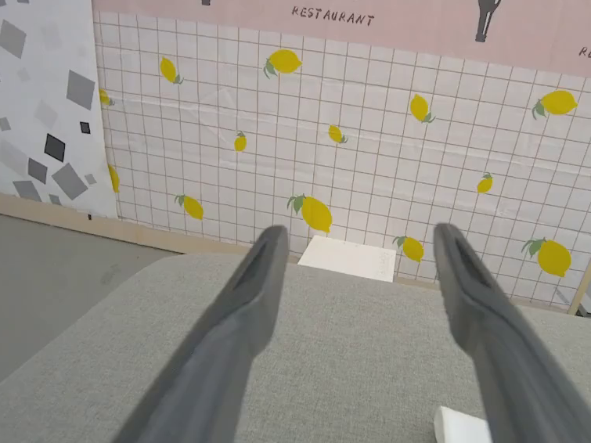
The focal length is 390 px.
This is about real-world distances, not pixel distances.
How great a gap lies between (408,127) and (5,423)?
0.804 m

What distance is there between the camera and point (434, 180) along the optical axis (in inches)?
34.54

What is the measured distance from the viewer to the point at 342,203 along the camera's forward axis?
0.967 meters

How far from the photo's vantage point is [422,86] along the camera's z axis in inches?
31.51

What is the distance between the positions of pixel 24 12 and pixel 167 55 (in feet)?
1.252

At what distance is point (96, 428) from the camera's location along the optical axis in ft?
0.927

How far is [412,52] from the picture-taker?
77.9 centimetres

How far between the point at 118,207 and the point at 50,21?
1.634ft

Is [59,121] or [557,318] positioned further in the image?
[59,121]

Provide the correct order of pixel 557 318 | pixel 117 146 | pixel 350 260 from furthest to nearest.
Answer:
pixel 117 146, pixel 350 260, pixel 557 318

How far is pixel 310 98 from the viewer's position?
0.880m

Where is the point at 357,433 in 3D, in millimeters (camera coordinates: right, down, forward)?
(44, 153, 277)

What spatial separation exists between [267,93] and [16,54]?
2.223 feet

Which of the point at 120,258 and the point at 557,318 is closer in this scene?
the point at 557,318

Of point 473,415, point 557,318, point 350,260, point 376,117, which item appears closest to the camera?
point 473,415

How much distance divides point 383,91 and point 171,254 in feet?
2.535

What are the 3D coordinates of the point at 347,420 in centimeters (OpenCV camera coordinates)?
(3.8, 14.9, 28.7)

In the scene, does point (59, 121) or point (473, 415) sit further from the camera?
point (59, 121)

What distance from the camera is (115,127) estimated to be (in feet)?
3.493

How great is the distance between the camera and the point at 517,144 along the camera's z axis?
2.588ft

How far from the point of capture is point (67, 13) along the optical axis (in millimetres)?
952

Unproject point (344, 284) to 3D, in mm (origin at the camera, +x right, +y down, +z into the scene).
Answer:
(58, 76, 465)

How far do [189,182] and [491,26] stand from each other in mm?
816
